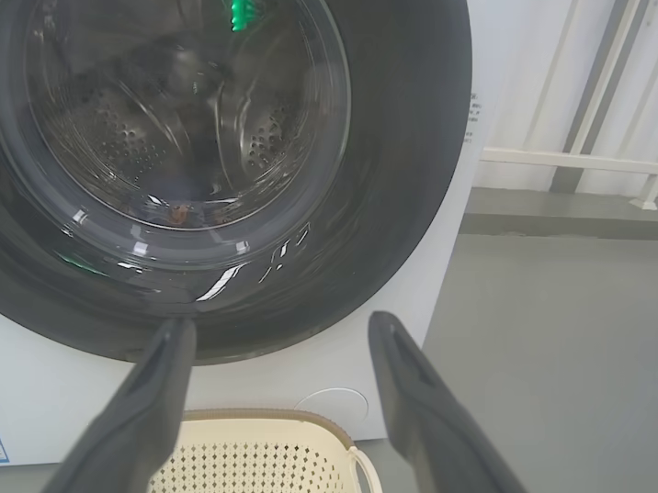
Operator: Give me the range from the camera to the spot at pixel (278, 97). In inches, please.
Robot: 15.1in
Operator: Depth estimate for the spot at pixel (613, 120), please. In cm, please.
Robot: 139.6cm
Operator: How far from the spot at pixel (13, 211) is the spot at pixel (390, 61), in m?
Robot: 0.330m
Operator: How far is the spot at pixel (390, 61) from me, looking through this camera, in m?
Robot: 0.350m
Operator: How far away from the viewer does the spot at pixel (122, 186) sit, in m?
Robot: 0.402m
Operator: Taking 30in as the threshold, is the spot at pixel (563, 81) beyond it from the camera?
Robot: yes
